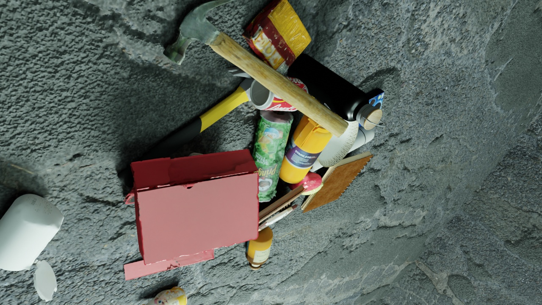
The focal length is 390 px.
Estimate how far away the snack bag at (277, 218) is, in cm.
106.4
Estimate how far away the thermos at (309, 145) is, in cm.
85.4
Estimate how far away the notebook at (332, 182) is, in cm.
113.4
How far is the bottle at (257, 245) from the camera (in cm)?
109.3
